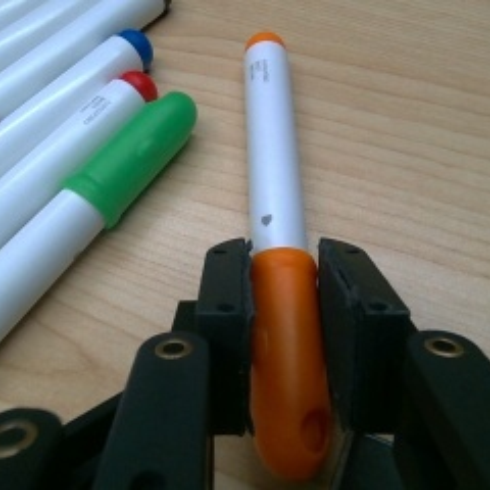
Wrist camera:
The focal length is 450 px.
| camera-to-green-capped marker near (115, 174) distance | 118 mm |
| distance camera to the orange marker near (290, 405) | 77 mm |
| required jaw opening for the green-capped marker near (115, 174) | 16 mm |
